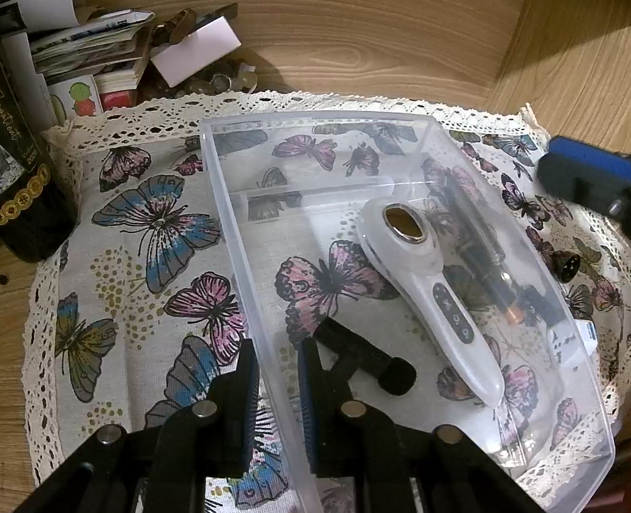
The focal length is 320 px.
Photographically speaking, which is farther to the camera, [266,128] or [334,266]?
[334,266]

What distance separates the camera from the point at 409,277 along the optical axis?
0.593ft

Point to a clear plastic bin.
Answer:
(550, 456)

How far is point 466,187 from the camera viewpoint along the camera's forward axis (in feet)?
0.624

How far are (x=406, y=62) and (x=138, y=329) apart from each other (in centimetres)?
43.6

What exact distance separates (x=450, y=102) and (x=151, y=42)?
17.26 inches

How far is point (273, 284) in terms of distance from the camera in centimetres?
18.8

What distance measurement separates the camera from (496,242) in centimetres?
18.5

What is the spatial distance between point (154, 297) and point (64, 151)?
150 millimetres

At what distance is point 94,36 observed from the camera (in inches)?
5.31

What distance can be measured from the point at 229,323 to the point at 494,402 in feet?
0.562

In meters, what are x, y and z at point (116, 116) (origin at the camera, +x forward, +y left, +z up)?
(0.191, 0.150, 0.111)

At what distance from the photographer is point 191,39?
7.86 inches

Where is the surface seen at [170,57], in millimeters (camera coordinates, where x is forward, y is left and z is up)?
(202, 114, 168)

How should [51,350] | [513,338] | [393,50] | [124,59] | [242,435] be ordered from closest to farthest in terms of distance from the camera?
[242,435] → [51,350] → [124,59] → [513,338] → [393,50]

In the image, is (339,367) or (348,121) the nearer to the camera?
(339,367)

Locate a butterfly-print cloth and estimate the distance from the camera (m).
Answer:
(157, 256), 0.183 m

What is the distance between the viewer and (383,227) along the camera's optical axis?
18.3cm

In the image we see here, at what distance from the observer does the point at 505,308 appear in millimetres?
212
